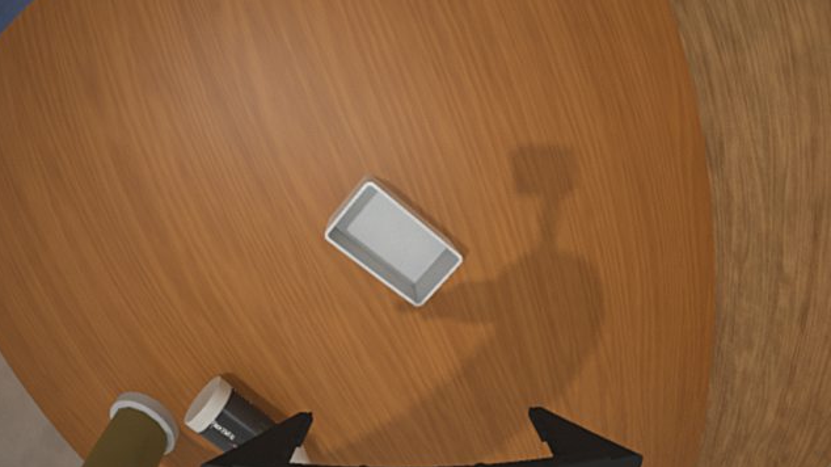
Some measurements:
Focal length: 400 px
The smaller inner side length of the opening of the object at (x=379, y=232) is 51 millimeters.
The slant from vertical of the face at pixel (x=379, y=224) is 90°.
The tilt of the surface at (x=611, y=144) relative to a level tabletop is 0°.
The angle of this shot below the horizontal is 72°.
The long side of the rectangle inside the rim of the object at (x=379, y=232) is 95 millimeters.
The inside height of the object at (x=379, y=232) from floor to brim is 40 millimeters.
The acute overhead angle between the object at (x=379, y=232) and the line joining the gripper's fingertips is 43°.
